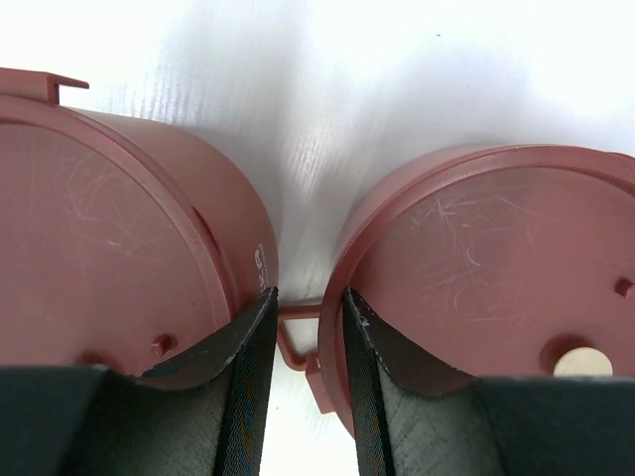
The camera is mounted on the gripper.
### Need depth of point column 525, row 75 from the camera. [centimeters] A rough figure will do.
18

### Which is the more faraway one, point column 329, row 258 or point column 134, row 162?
point column 329, row 258

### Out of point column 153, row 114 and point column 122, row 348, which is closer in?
point column 122, row 348

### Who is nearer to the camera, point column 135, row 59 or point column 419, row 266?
point column 419, row 266

